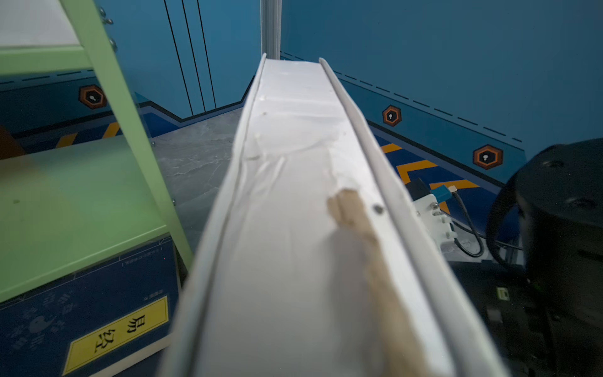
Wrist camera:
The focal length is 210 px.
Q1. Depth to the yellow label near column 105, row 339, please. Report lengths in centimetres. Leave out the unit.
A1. 22.2

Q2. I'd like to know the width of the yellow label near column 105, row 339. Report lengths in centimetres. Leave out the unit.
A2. 2.7

